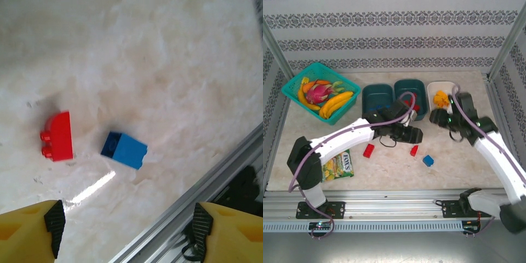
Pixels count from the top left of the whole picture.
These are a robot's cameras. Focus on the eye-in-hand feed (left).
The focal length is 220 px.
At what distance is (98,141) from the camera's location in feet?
0.841

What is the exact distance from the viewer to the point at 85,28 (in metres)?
0.241

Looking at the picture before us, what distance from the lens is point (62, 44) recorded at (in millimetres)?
228

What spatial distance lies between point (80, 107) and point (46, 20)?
0.094 metres

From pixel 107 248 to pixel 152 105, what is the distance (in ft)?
0.644

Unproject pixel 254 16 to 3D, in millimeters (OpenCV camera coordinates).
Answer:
(235, -219, 411)

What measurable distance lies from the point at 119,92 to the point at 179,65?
0.361ft

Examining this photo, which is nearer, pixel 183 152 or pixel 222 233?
pixel 222 233

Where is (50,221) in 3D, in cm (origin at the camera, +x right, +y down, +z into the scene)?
(-3.0, 3.3, 7.9)

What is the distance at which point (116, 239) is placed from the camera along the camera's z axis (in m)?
0.276

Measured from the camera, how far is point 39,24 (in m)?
0.215

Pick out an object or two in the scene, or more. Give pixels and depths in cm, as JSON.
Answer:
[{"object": "table", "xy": [175, 66], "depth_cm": 31.3}]

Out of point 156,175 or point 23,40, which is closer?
point 23,40

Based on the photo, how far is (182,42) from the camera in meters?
0.318

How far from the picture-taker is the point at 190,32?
1.068ft

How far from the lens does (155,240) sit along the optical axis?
12.38 inches

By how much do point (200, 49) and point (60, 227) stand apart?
13.00 inches

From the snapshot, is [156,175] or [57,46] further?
[156,175]
